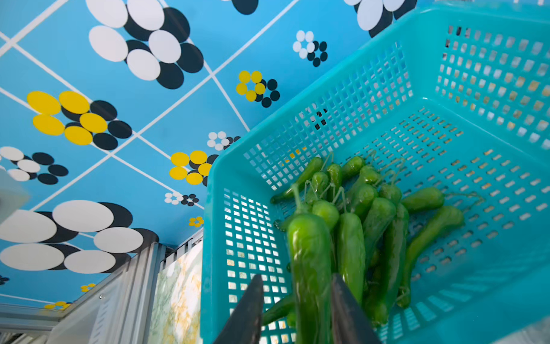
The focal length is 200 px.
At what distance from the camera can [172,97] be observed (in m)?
0.334

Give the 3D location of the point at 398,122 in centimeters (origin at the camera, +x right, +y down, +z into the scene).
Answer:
(18.8, -7.0, 29.4)

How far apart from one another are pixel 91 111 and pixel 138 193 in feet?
0.507

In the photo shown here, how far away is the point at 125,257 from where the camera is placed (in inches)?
19.89

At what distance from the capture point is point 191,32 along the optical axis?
0.962ft

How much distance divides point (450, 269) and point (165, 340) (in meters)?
0.400

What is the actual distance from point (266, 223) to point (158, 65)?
267 millimetres

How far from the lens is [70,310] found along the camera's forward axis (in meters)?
0.533

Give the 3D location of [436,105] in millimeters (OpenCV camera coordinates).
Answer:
(233, -90, 276)

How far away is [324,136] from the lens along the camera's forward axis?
0.318m

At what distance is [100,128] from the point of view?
1.101 ft

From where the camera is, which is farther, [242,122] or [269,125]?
[242,122]

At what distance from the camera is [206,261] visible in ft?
0.685

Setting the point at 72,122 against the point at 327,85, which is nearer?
the point at 327,85

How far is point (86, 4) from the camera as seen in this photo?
0.256 m

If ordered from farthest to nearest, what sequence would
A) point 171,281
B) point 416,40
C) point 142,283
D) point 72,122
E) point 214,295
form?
1. point 142,283
2. point 171,281
3. point 72,122
4. point 416,40
5. point 214,295

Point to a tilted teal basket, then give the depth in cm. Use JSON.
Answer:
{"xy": [460, 86], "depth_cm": 23.5}

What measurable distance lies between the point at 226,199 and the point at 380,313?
0.670 feet
